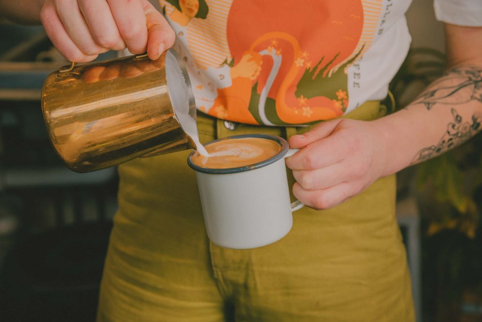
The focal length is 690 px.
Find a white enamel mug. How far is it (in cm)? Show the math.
Position in the image: (247, 199)
Edge pixels: (215, 243), (286, 142)
Span in the image = √((286 - 215)² + (243 - 142)²) = 123 px
Physical span ≈ 10.3 cm
Distance = focal length · physical span / span in the image = 690 · 10.3 / 123 = 57.8 cm
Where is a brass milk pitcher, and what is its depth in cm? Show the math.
Position in the image: (116, 110)
Edge pixels: (45, 124), (193, 96)
Span in the image = √((193 - 45)² + (124 - 96)²) = 151 px
Physical span ≈ 12.0 cm
Distance = focal length · physical span / span in the image = 690 · 12.0 / 151 = 54.8 cm
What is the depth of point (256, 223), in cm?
57.9
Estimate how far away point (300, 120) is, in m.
0.65
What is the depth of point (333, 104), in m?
0.65
